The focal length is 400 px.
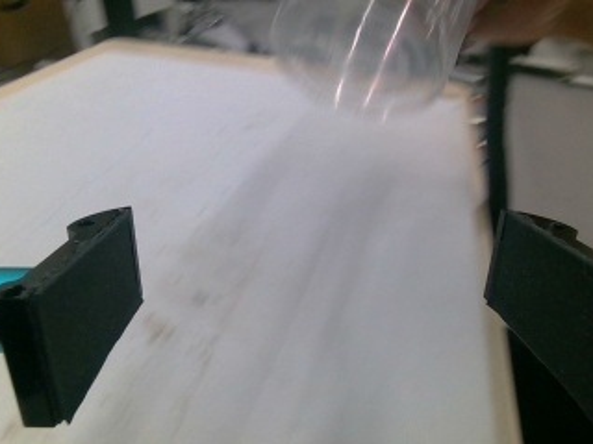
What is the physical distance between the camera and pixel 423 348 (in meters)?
0.226

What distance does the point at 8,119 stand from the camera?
0.399 m

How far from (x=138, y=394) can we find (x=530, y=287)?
0.179 meters

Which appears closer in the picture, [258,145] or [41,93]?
[258,145]

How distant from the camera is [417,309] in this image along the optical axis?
247 millimetres

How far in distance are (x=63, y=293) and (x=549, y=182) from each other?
5.865 feet

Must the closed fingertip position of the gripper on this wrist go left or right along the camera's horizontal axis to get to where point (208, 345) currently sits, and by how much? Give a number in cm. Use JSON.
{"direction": "left", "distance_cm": 5.2}

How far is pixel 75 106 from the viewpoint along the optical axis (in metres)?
0.431

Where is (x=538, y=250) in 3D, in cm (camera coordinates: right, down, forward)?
(4.9, 0.6, 8.4)

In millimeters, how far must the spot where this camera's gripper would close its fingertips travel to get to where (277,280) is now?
146

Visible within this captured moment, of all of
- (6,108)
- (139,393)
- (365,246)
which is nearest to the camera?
(139,393)

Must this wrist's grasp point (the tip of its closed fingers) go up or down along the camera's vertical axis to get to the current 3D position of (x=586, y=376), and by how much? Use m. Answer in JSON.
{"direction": "down", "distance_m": 0.020}

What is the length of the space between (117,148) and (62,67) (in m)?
0.280

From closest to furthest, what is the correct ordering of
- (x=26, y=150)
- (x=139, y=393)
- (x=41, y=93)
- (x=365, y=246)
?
(x=139, y=393), (x=365, y=246), (x=26, y=150), (x=41, y=93)

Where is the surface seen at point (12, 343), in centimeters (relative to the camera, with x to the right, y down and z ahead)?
(-4.4, 1.9, 5.9)

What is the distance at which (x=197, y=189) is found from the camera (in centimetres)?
32.5

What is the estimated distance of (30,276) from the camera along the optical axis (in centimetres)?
6.5

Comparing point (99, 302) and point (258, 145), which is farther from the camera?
point (258, 145)

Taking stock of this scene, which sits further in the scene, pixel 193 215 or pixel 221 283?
pixel 193 215

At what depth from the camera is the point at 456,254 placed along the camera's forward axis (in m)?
0.288

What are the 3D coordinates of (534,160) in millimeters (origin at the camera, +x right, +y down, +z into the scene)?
(964, -252, 1673)

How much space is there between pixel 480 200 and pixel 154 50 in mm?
507

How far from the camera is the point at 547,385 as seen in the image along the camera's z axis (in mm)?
213

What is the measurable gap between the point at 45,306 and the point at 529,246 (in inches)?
3.65

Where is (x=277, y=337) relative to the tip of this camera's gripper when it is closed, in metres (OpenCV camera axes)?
(-0.015, 0.057, 0.109)

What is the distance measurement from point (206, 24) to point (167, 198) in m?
2.603

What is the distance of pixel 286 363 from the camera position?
8.33 inches
